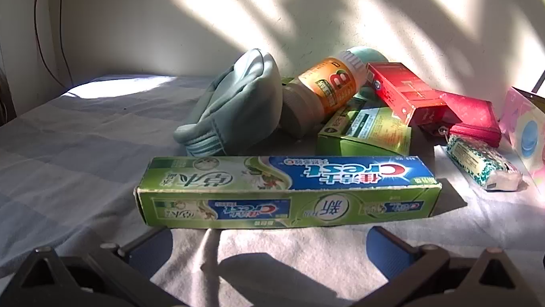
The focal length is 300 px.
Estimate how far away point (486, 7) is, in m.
0.316
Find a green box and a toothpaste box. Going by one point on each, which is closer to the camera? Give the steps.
Green box: pixel (365, 128), depth ≈ 25.8 cm
Toothpaste box: pixel (181, 191), depth ≈ 17.0 cm
Compare the depths: 17.0 < 25.8
Closer: toothpaste box
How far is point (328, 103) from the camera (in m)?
0.282
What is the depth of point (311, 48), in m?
0.429
